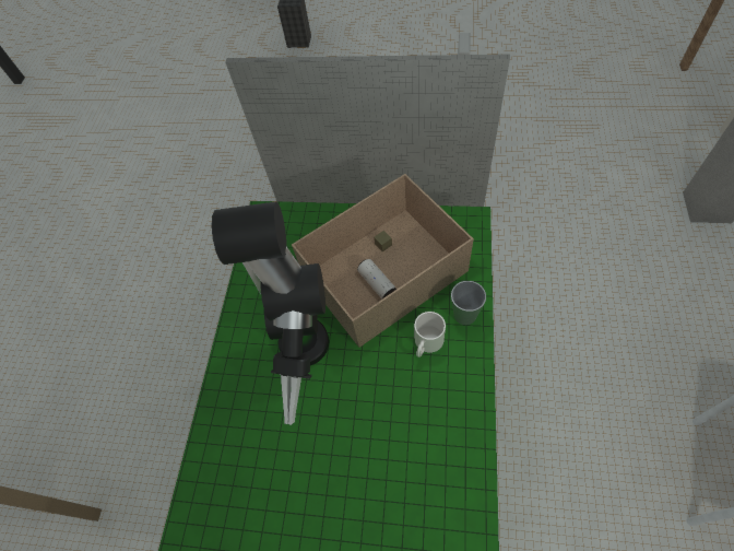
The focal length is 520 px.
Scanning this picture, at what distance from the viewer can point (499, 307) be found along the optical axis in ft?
7.862

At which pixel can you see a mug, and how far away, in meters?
[429, 329], 1.465 meters

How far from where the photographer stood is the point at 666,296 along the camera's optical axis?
235.6 cm

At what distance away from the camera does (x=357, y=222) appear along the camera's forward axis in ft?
5.131

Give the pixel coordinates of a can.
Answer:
(376, 278)

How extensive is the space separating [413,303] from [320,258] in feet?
1.051

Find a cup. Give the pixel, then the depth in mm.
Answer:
[469, 301], 1475 mm

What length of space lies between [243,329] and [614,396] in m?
1.556

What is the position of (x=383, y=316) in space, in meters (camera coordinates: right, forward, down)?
(0.046, 1.410, 0.110)

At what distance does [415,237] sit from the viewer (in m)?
1.626

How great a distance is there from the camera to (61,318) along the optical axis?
8.408ft

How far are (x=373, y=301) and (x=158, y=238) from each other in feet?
5.565

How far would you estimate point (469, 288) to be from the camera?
1.428m

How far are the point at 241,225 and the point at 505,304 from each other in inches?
67.38

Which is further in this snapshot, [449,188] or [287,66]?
[449,188]

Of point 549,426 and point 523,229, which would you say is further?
point 523,229

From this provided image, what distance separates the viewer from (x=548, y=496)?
198.4cm

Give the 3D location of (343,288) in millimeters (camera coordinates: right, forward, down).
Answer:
(-71, 1557, 37)

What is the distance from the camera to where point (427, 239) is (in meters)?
1.619

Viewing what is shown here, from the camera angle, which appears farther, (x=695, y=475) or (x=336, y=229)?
(x=695, y=475)
